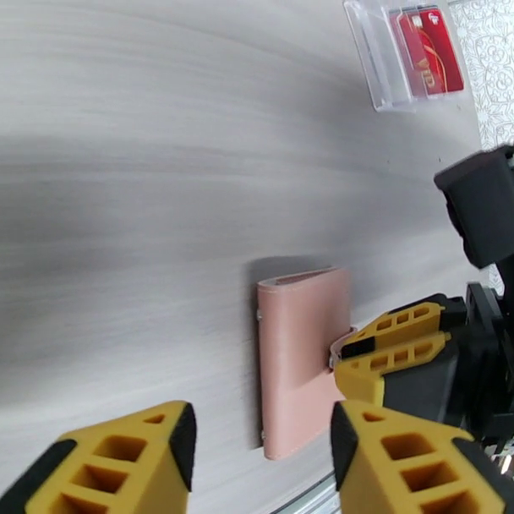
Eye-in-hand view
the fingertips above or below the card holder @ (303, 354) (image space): Below.
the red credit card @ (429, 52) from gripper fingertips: 332 mm.
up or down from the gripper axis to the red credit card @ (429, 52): Up.
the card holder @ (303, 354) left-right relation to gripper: Right.
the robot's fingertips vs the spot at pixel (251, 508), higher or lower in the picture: Higher.
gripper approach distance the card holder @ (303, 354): 82 mm.
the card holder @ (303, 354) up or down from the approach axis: Down.
